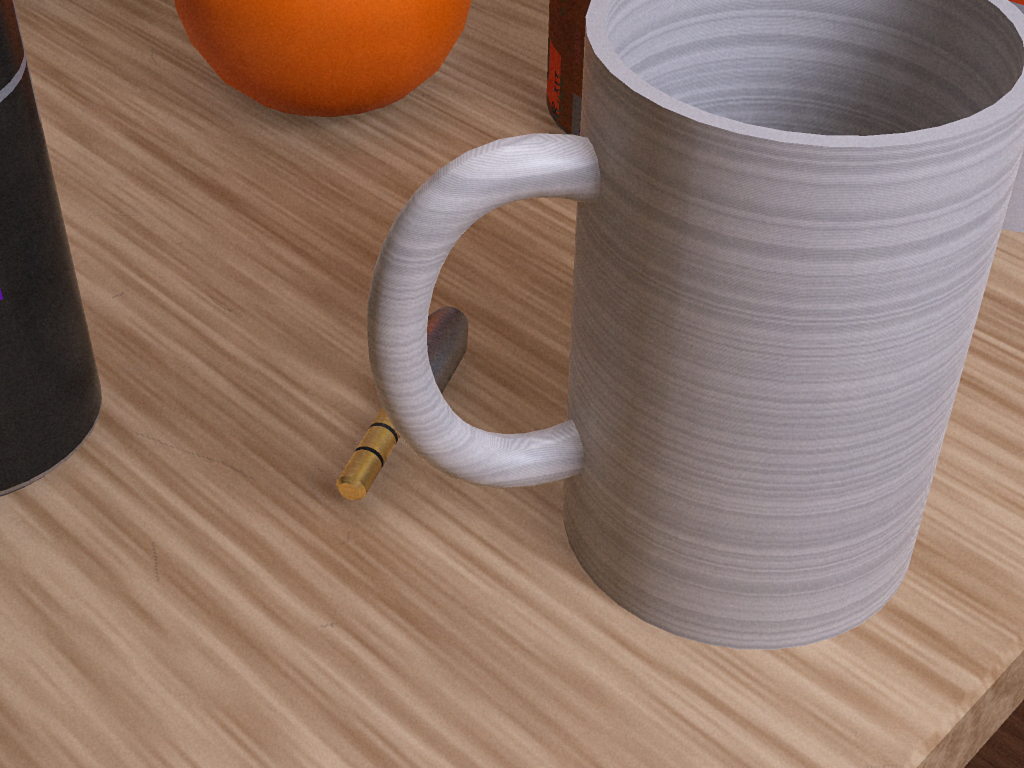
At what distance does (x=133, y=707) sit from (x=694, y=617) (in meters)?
0.100

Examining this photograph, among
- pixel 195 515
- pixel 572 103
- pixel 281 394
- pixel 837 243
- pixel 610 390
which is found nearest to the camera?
pixel 837 243

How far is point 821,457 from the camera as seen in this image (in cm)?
23.3

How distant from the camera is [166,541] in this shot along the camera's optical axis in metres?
0.282

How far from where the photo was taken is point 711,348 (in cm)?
22.2

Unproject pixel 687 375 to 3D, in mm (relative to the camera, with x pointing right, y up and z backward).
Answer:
(28, 1, -228)

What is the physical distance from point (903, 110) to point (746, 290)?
0.209ft

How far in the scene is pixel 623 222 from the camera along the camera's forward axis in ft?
0.725

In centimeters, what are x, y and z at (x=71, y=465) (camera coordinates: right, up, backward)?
(-9.0, -1.7, -29.8)

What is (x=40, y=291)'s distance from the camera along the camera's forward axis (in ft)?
0.886

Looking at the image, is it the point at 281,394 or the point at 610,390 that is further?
the point at 281,394

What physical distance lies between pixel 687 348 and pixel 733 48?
6.4cm

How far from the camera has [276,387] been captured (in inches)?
12.50

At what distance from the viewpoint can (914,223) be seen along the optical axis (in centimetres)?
20.6

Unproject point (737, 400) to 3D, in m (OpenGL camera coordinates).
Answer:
(0.035, -0.003, -0.226)

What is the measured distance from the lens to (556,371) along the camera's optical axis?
1.059ft

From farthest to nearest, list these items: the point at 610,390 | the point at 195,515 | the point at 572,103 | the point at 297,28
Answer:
the point at 572,103 → the point at 297,28 → the point at 195,515 → the point at 610,390

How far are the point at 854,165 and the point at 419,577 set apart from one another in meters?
0.121

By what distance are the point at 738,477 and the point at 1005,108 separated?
0.232ft

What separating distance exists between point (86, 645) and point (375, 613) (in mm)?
52

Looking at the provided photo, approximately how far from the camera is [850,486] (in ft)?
0.784

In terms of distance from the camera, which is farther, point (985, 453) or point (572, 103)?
point (572, 103)
